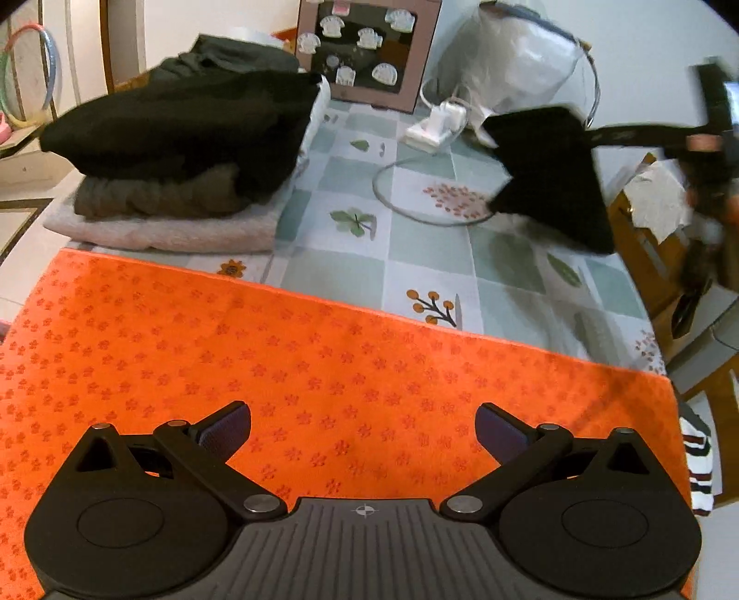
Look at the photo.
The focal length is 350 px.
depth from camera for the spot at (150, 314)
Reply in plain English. Close to 27 cm.
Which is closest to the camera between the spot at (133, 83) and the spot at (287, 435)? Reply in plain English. That would be the spot at (287, 435).
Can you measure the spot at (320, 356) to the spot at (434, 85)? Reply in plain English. I get 81 cm.
